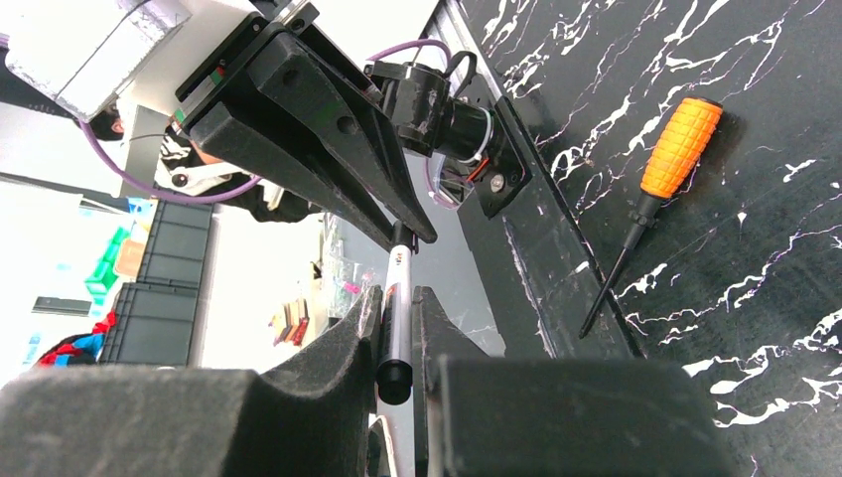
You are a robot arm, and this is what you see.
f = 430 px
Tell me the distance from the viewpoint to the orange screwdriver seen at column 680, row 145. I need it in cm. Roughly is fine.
I'd estimate 27 cm.
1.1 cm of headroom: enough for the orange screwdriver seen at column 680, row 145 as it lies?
no
